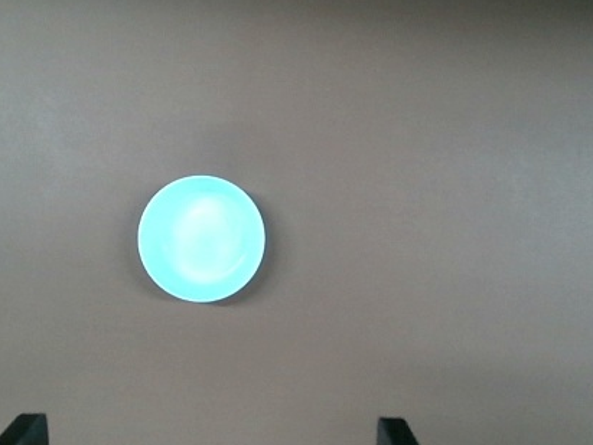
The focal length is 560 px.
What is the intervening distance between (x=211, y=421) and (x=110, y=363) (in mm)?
119

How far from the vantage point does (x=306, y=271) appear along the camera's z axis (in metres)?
0.571

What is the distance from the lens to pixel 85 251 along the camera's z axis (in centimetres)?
55.8

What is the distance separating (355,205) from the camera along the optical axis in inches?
22.63

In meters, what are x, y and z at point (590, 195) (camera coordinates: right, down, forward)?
(0.298, -0.028, 0.588)

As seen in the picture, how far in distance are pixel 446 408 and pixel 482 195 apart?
0.219 meters

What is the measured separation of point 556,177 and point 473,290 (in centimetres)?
14.2

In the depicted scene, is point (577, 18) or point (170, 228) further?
point (577, 18)

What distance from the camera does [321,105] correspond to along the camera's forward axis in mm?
575

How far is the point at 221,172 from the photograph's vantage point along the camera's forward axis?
1.865 feet

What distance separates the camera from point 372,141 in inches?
22.72

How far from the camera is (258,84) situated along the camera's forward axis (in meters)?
0.572

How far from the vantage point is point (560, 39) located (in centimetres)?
58.9

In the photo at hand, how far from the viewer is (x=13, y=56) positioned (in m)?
0.558

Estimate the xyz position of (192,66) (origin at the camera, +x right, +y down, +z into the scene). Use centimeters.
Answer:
(-10.7, -16.0, 56.9)

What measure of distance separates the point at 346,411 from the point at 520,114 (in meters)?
0.350

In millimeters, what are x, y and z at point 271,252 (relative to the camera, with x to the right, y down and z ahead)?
(-26, 31, 569)

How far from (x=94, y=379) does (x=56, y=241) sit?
0.147 meters

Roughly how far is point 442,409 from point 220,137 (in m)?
0.357
